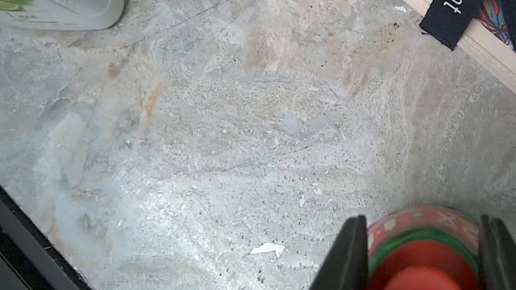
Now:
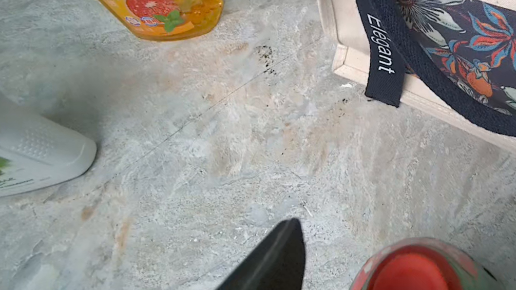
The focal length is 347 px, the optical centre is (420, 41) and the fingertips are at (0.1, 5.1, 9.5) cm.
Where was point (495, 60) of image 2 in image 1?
out of view
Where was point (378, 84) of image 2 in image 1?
[438, 19]
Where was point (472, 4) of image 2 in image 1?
out of view
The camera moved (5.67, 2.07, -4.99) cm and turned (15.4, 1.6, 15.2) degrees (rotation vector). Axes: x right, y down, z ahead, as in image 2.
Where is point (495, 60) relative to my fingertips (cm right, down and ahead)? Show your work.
In image 1: out of view, so can't triangulate
Depth by eye: about 25.7 cm
Right of the camera = (x - centre x) * depth / focal length = (495 - 420) * 25.7 / 347 = 5.6 cm
Down from the camera = (y - centre y) * depth / focal length = (60 - 41) * 25.7 / 347 = 1.4 cm
From the fingertips = (right, down, depth) - fingertips = (5.6, 1.4, 25.7) - (0.1, 5.1, 9.5) = (5.5, -3.7, 16.2) cm
Between the fingers? no
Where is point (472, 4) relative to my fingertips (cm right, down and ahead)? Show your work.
In image 1: out of view, so can't triangulate
Depth by eye: about 22.7 cm
Right of the camera = (x - centre x) * depth / focal length = (472 - 420) * 22.7 / 347 = 3.4 cm
Down from the camera = (y - centre y) * depth / focal length = (4 - 41) * 22.7 / 347 = -2.4 cm
From the fingertips = (right, down, depth) - fingertips = (3.4, -2.4, 22.7) - (0.1, 5.1, 9.5) = (3.3, -7.5, 13.2) cm
Between the fingers? no
